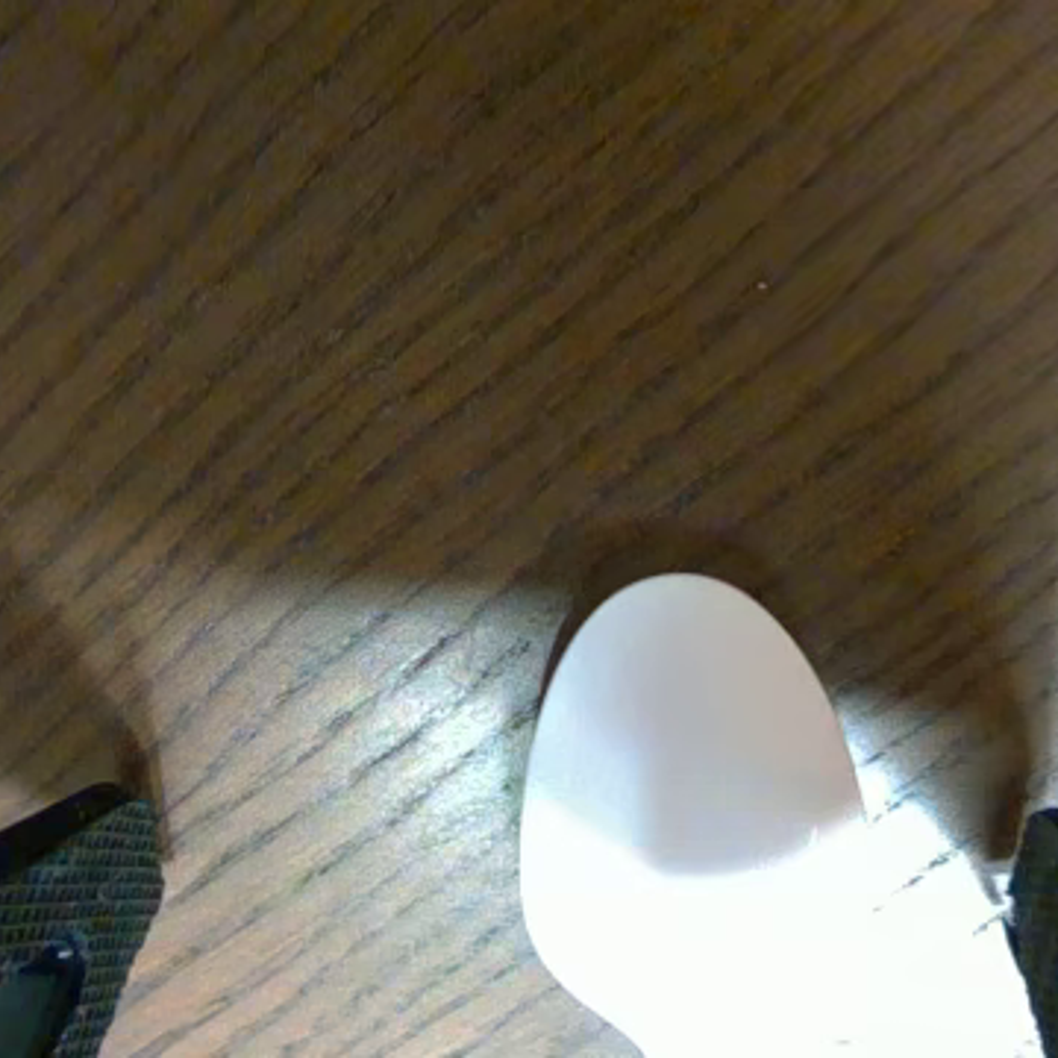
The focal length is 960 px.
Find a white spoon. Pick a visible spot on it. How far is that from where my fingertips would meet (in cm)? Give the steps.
Where the fingertips would meet: at (574, 875), depth: about 9.5 cm
White spoon: at (692, 824), depth: about 9.1 cm
Forward = object depth - fingertip depth = 9.1 - 9.5 = -0.4 cm
Right of the fingertips: about 1.1 cm
Down from the fingertips: about -0.6 cm
Total distance = sqrt(forward^2 + right^2 + down^2) = sqrt((-0.4)^2 + 1.1^2 + (-0.6)^2) = 1.3 cm
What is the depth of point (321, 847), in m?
0.100
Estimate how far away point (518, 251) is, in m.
0.078
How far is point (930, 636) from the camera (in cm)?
9.0
